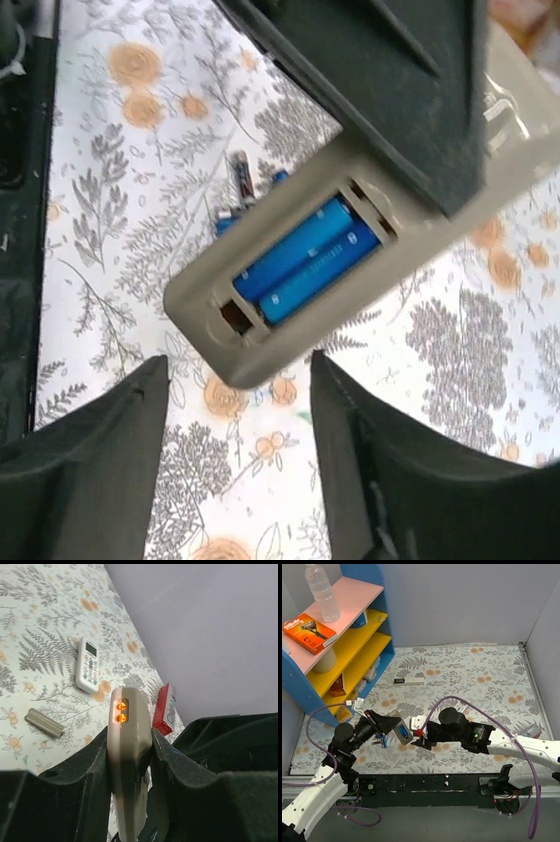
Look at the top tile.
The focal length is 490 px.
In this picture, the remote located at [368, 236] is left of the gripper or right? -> Right.
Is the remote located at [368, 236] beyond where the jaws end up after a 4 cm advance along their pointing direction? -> No.
